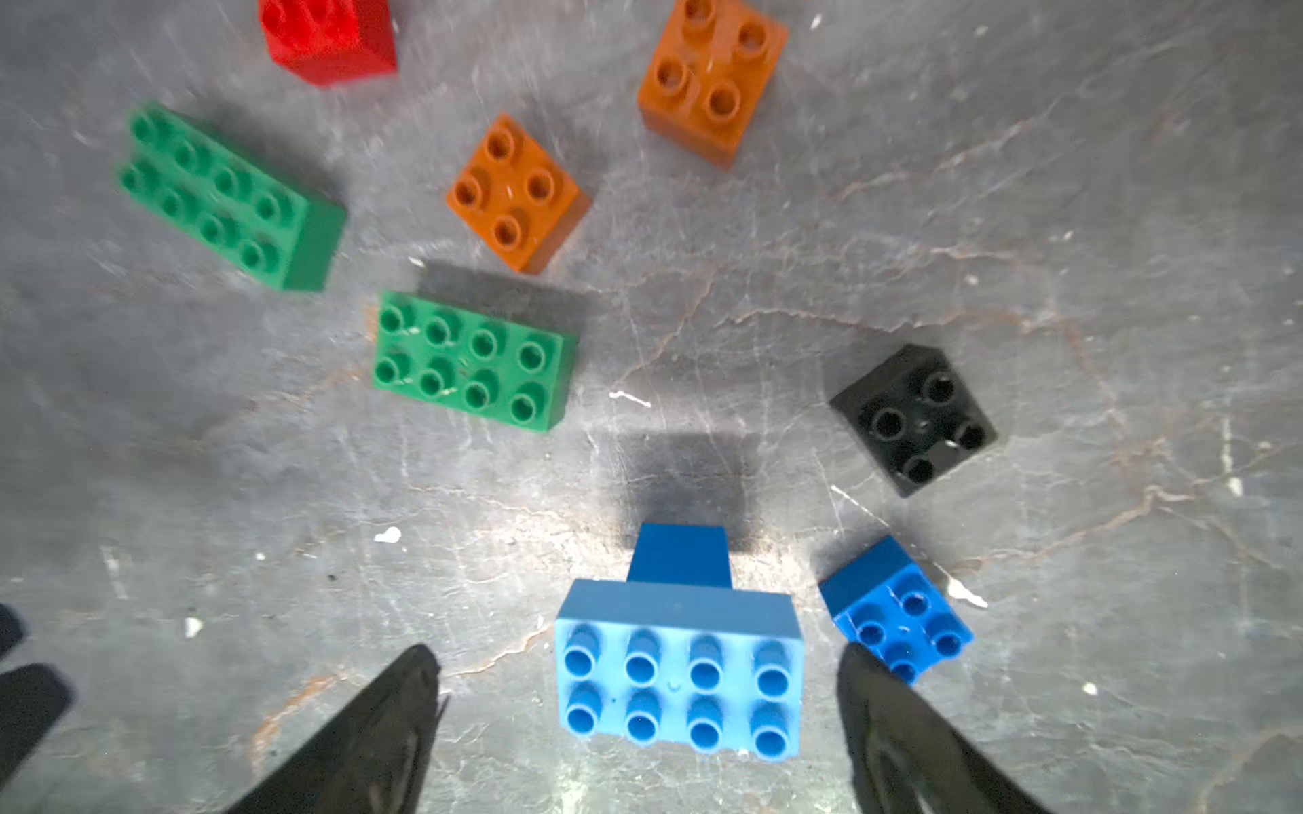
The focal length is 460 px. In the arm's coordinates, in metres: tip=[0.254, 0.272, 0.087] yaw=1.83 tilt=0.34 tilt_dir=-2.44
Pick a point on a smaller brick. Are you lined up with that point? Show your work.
Smaller brick: pixel (678, 557)
Spot straight below the gripper: (670, 523)
Offset right in the image: about 0.004 m
Offset up in the image: about -0.005 m
Image right, in the arm's axes = (cos(yaw), sin(yaw)) = (cos(1.83), sin(1.83)) = (-0.256, 0.967)
Image up, in the arm's axes = (-sin(yaw), cos(yaw)) = (-0.967, -0.256)
Move = offset right * image right + offset up * image up = 0.004 * (-0.256, 0.967) + (-0.005) * (-0.967, -0.256) = (0.004, 0.005) m
Target = tip + move = (0.254, 0.272) + (0.004, 0.005) = (0.258, 0.277) m
Length of the move = sqrt(0.004^2 + 0.005^2) = 0.006 m
Lined up (within 0.02 m)? 0.006 < 0.02, so yes
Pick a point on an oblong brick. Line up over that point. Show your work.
Oblong brick: pixel (676, 676)
Spot straight below the gripper: (670, 523)
Offset right in the image: about 0.006 m
Offset up in the image: about -0.021 m
Image right, in the arm's axes = (cos(yaw), sin(yaw)) = (cos(1.83), sin(1.83)) = (-0.256, 0.967)
Image up, in the arm's axes = (-sin(yaw), cos(yaw)) = (-0.967, -0.256)
Move = offset right * image right + offset up * image up = 0.006 * (-0.256, 0.967) + (-0.021) * (-0.967, -0.256) = (0.019, 0.011) m
Target = tip + move = (0.254, 0.272) + (0.019, 0.011) = (0.273, 0.283) m
Length of the move = sqrt(0.019^2 + 0.011^2) = 0.022 m
Already lined up (within 0.02 m)? 0.022 >= 0.02, so no
